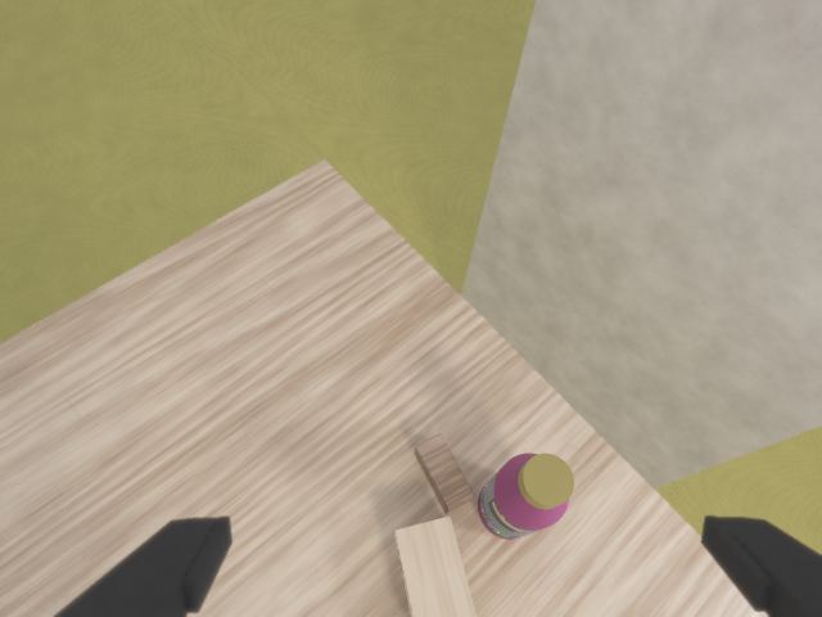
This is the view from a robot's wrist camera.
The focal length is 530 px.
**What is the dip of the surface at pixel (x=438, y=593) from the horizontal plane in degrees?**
0

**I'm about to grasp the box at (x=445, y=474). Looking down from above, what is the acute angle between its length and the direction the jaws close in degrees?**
62

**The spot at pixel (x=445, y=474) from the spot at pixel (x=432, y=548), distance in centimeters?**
5.3

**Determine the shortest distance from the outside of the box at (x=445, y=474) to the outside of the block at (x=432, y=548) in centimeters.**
0.5

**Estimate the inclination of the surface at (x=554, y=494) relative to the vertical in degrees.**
90

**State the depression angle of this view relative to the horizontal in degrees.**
62

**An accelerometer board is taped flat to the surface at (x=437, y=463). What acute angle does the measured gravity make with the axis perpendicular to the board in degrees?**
0

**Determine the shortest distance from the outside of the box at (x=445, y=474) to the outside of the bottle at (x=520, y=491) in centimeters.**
0.6

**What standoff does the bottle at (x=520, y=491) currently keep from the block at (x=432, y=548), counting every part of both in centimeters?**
2.7

